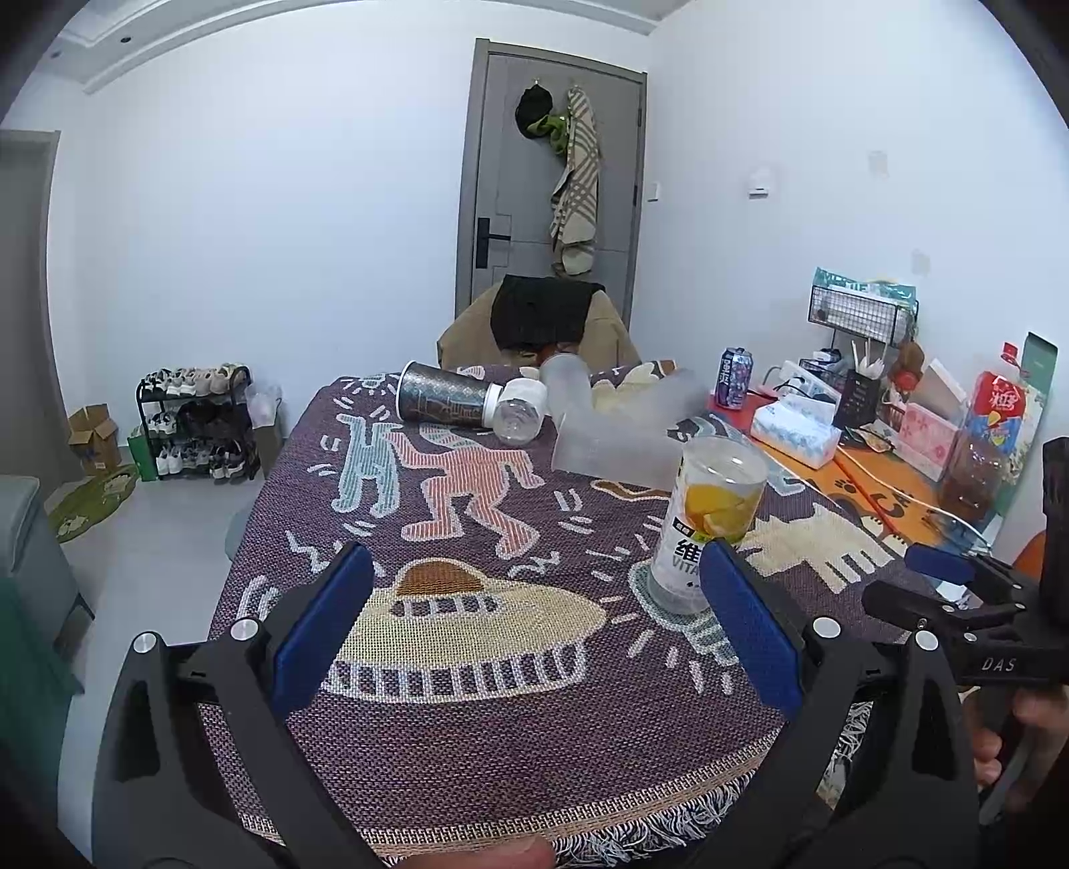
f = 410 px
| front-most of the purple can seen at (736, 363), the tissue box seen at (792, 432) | tissue box |
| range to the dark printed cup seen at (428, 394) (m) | 0.54 |
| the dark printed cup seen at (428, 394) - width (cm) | 7 |
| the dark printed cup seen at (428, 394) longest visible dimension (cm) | 13 |
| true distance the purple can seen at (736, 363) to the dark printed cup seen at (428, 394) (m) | 0.55 |
